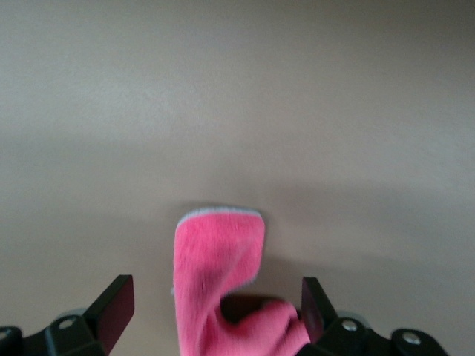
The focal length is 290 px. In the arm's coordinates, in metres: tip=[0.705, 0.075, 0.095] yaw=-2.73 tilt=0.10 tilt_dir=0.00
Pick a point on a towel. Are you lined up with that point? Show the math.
Towel: pixel (218, 240)
Where the gripper would land: (230, 255)
Error right in the image ≈ -0.008 m
Error up in the image ≈ 0.012 m
Image right, in the arm's axes = (cos(yaw), sin(yaw)) = (cos(-2.73), sin(-2.73)) = (-0.916, -0.400)
Image up, in the arm's axes = (-sin(yaw), cos(yaw)) = (0.400, -0.916)
Move = error right * image right + error up * image up = -0.008 * (-0.916, -0.400) + 0.012 * (0.400, -0.916) = (0.012, -0.008) m
Target = tip + move = (0.705, 0.075) + (0.012, -0.008) = (0.717, 0.067) m
Distance to move = sqrt(0.012^2 + (-0.008)^2) = 0.014 m
Lined up (within 0.02 m)? 0.014 < 0.02, so yes
